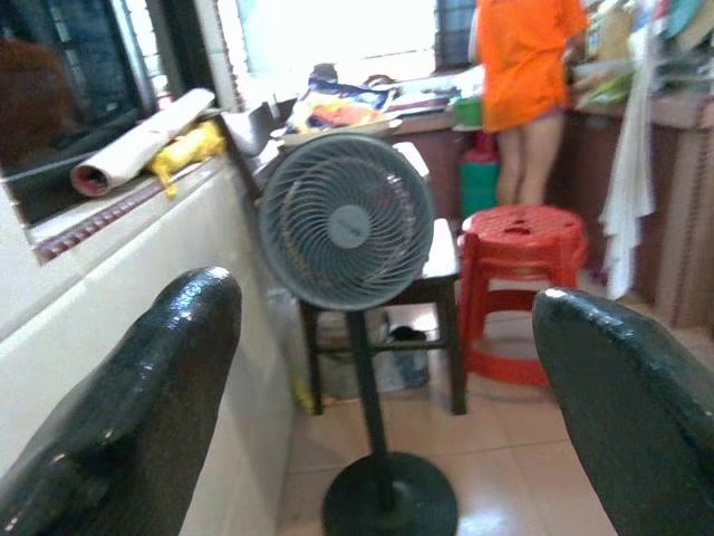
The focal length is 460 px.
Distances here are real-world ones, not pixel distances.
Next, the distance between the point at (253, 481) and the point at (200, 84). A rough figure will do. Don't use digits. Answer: eighty-four centimetres
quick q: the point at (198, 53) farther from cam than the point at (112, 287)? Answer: yep
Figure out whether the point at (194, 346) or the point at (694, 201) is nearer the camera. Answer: the point at (194, 346)
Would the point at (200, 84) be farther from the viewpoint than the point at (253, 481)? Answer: yep
